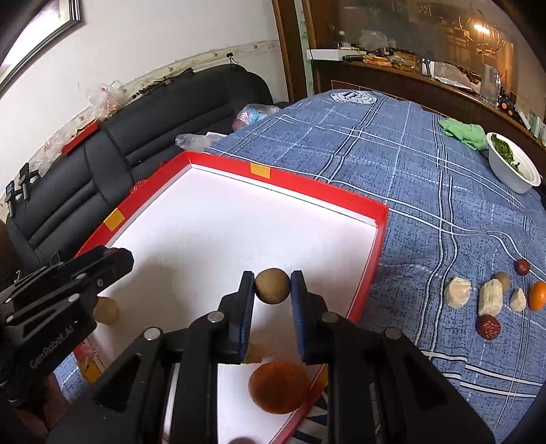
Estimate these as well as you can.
Input: Is the blue checked cloth at (392, 164) nearer the camera than the pale round fruit at (106, 310) is? (yes/no)
Output: no
Input: camera to point (216, 185) longer than camera to the round tan fruit at (273, 285)? (yes/no)
Output: yes
Input: does point (195, 59) sit closer to the lens than point (179, 355) does
(yes/no)
Output: no
Input: Report the depth value at the orange fruit at (277, 388).
Output: about 80 mm
Input: Checking: how far is point (145, 344) from my camera right now?
Output: about 55 mm
